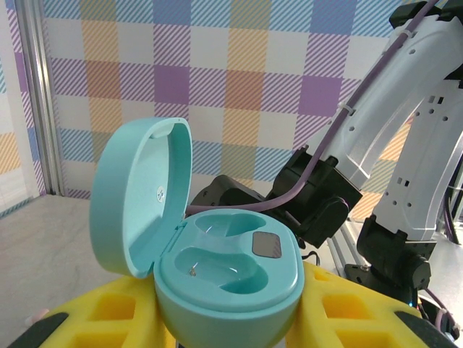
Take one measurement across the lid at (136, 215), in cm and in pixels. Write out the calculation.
Actual size ~ 4.2 cm
Edge pixels: (126, 274), (153, 117)
Apparent size = sqrt((153 - 126)**2 + (274 - 117)**2) = 159 px
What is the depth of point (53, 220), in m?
0.625
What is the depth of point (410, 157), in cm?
35.6
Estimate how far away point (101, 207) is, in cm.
6.4
